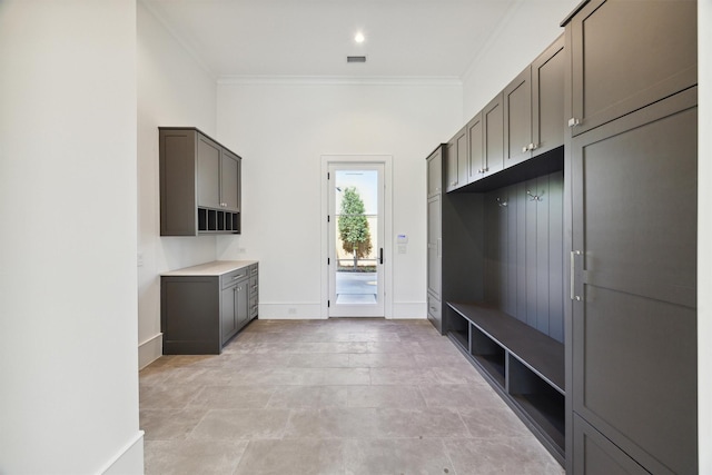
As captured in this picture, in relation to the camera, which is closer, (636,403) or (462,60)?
(636,403)

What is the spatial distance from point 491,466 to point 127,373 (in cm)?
207

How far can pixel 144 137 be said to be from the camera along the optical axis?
3162mm

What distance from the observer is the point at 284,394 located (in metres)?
2.60

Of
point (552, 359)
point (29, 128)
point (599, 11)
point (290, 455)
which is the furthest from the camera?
point (552, 359)

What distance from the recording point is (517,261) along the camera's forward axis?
3.23 meters

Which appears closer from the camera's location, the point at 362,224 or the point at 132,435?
the point at 132,435

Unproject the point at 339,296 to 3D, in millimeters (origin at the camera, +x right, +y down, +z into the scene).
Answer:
(-262, 958, 5000)

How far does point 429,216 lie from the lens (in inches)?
184

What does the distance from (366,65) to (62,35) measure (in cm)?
379

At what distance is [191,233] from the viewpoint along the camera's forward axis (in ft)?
11.2

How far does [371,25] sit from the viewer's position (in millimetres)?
3527

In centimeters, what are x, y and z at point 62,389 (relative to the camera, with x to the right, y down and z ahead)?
(-121, 63, 127)

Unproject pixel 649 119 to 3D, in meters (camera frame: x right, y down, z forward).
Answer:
(1.10, -0.44, 1.15)

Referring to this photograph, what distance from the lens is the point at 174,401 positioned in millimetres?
2508

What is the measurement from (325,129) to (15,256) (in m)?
4.21

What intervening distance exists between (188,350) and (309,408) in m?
1.86

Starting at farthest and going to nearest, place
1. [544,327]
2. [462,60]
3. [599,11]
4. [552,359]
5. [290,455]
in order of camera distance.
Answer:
[462,60] > [544,327] > [552,359] > [290,455] > [599,11]

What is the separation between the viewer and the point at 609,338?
4.45 feet

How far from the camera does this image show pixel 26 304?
45.8 inches

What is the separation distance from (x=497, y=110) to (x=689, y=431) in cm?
242

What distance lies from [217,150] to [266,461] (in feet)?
11.5

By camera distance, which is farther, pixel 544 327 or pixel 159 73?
pixel 159 73
